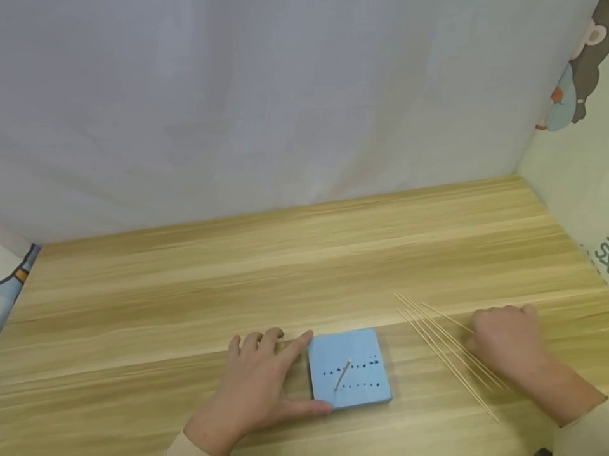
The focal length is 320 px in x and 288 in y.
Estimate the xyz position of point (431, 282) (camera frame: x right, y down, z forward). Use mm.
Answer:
(210, 99, 524)

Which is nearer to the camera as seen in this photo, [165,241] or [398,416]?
[398,416]

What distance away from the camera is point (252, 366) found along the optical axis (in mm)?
385

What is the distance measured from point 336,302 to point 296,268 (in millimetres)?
100

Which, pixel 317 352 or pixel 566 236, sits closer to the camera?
pixel 317 352

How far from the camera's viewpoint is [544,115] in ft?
1.842

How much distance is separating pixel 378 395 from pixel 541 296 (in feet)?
1.017

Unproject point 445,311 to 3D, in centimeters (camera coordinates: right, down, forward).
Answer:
(22.1, 14.4, 49.5)

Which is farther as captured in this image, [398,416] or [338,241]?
[338,241]

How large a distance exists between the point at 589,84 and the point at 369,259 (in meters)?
0.446

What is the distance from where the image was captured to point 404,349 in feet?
1.545

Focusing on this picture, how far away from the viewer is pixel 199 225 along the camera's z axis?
66.5cm

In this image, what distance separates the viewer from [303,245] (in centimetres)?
61.5

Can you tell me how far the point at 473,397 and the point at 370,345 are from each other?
15.3 centimetres

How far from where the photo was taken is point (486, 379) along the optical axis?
43.3 centimetres

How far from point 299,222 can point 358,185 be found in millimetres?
142

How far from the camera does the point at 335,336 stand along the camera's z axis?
45.9cm

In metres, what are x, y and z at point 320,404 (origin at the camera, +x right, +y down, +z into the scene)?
(0.020, 0.237, 0.390)

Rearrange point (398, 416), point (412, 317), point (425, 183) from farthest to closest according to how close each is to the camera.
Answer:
1. point (425, 183)
2. point (412, 317)
3. point (398, 416)

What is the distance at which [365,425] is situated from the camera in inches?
16.44

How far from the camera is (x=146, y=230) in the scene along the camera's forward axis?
673 millimetres

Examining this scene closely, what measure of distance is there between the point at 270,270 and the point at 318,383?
0.233 m

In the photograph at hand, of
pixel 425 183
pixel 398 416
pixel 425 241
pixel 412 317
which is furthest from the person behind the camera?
pixel 425 183
